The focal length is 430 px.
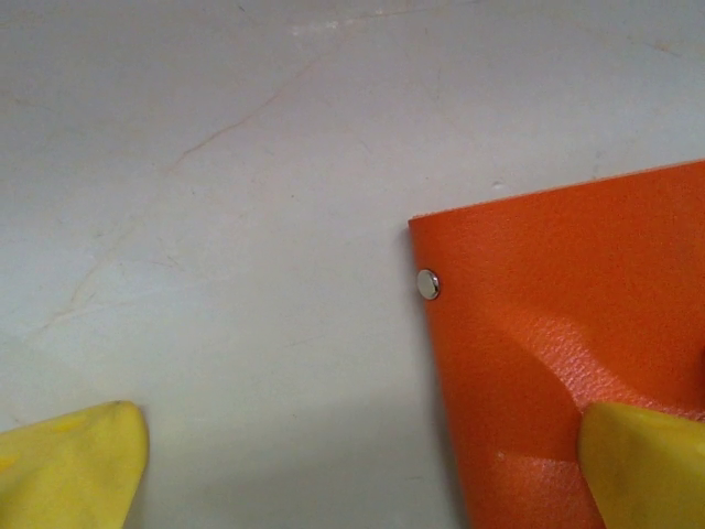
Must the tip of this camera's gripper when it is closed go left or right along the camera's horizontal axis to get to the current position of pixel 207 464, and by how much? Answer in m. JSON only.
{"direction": "left", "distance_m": 0.033}

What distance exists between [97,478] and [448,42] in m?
0.11

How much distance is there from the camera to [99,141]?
0.09 m

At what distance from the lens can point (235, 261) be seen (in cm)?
9.3

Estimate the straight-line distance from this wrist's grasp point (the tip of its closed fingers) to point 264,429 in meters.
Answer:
0.02

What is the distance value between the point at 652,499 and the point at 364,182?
0.257 ft

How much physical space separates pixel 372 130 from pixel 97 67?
0.06 metres

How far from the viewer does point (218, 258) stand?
93mm

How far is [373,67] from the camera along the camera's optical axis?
0.10 m

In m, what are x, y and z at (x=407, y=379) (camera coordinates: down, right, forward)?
(0.026, 0.012, 0.098)

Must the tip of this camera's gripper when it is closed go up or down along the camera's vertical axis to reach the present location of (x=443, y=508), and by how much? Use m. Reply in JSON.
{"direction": "down", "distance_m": 0.022}

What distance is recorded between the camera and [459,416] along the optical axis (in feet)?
0.30

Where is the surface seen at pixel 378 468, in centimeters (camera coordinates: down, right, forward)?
(4.6, 0.6, 9.8)

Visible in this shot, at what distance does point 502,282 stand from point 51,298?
0.309 ft

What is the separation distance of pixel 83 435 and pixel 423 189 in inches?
3.21

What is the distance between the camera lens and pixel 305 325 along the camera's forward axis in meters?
0.10

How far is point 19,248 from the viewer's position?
8.9cm

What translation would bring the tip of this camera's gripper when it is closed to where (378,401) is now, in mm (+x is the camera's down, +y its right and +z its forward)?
(-4, 4, 4)

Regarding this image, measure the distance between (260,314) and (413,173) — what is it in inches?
1.80

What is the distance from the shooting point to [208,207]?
0.09 m

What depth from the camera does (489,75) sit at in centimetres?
9.8

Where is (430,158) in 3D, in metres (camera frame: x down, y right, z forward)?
(-0.024, 0.017, 0.097)
